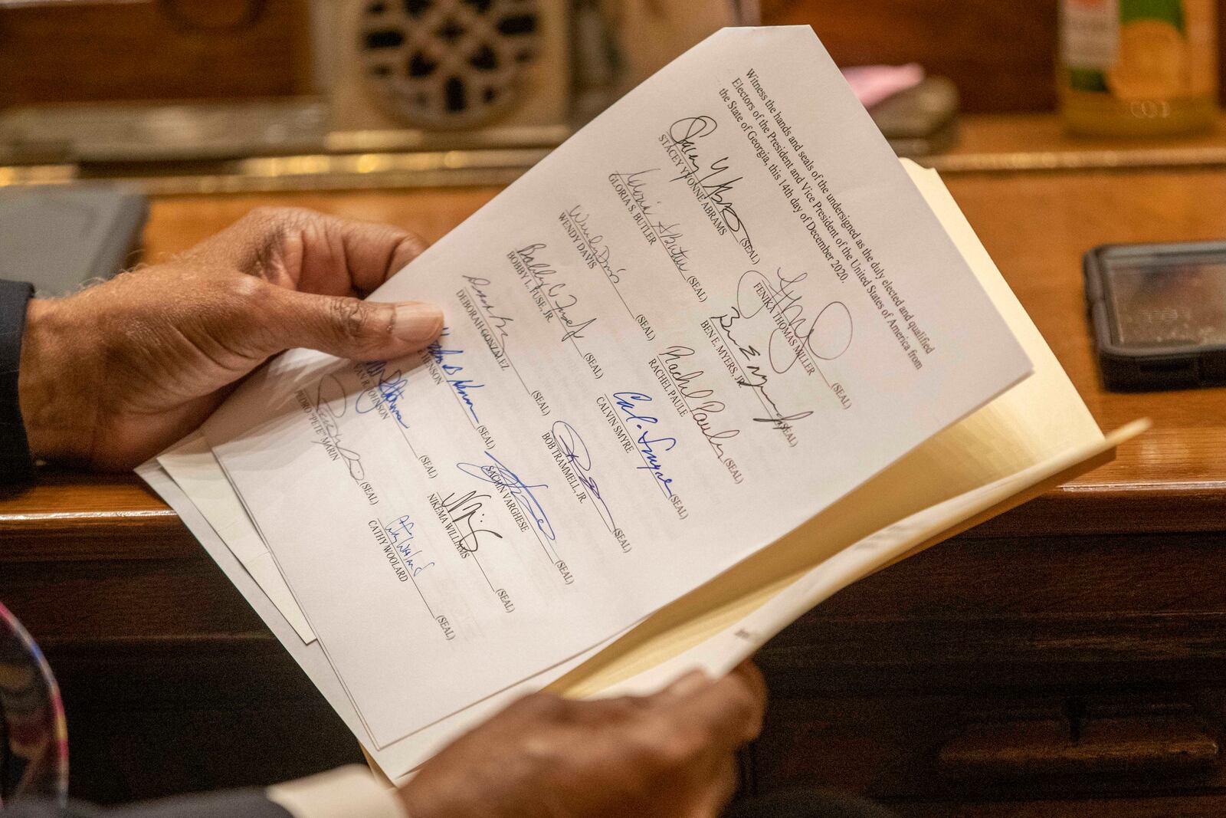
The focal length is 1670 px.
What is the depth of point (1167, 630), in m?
0.632
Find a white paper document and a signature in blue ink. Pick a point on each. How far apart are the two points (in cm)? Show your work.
White paper document: pixel (616, 382), depth ≈ 62.5 cm
Signature in blue ink: pixel (581, 468), depth ≈ 61.9 cm
Gap in the image plane ≈ 3.4 cm
Depth gap = 62.5 − 61.9 = 0.6 cm
Straight-line distance = √(gap in the image plane² + depth gap²) = √(3.4² + 0.6²) = 3.5 cm
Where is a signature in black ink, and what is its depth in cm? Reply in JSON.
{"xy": [709, 174], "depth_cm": 62.5}
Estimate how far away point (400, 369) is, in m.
0.666
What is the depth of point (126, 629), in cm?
66.4
